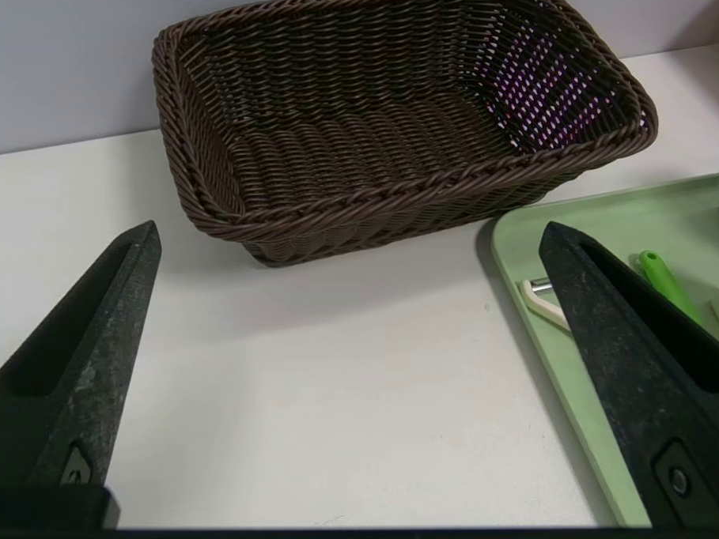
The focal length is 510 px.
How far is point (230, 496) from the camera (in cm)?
29.1
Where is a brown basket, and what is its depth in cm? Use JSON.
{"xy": [384, 109], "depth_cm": 44.9}
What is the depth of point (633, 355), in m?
0.09
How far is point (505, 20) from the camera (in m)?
0.41
